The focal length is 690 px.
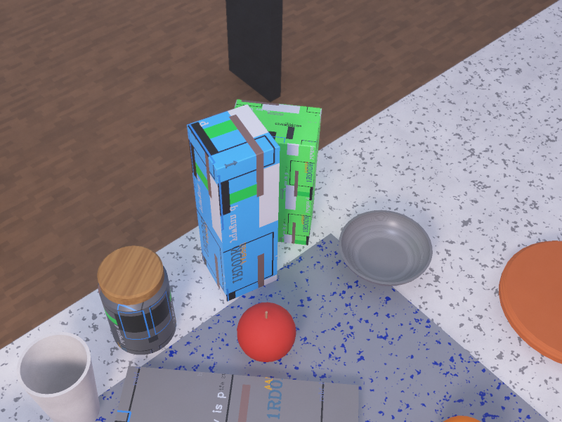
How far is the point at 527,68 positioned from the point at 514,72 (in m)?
0.03

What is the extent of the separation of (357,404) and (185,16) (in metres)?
1.78

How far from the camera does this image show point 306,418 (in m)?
0.68

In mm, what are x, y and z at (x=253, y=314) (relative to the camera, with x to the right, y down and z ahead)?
(-29, 106, 708)

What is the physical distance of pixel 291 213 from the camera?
0.80 meters

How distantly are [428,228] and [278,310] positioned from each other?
0.821 ft

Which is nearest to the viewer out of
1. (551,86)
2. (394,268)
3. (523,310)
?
(523,310)

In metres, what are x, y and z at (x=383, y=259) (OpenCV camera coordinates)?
(0.123, 0.058, 0.819)

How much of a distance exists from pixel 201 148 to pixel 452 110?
498 mm

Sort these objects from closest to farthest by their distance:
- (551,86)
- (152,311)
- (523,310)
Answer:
1. (152,311)
2. (523,310)
3. (551,86)

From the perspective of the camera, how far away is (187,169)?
178.4cm

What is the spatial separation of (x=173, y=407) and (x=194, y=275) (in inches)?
6.75

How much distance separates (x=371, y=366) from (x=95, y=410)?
0.29 metres

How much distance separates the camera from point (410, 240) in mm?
831

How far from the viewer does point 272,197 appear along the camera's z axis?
686 millimetres

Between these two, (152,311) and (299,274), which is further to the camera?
(299,274)

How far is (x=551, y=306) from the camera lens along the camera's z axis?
76.6 cm

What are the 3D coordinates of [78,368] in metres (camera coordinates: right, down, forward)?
(-0.199, 0.154, 0.674)

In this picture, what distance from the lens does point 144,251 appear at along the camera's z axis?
2.251 ft

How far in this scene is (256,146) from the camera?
635 mm

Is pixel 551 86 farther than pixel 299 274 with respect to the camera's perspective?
Yes

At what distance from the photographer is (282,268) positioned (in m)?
0.81

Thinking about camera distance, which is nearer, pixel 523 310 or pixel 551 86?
pixel 523 310
